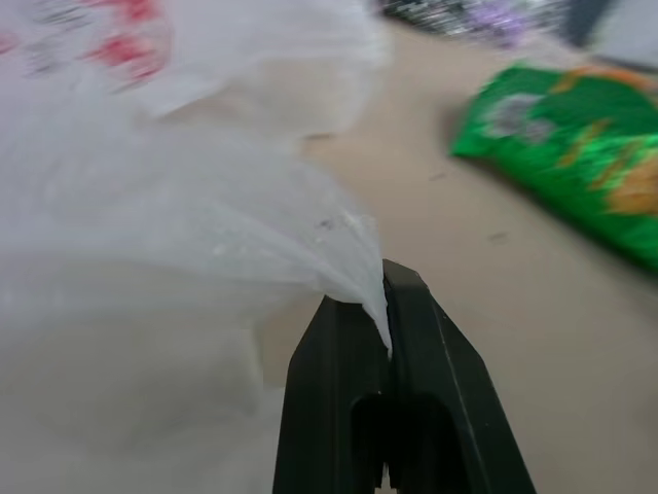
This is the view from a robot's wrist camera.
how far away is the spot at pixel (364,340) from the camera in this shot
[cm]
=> 6.6
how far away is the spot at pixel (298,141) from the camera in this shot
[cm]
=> 24.8
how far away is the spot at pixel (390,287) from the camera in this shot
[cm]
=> 7.4
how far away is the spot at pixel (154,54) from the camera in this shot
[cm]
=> 20.7
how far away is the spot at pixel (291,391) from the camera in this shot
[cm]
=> 6.3
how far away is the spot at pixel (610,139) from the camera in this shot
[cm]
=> 25.9
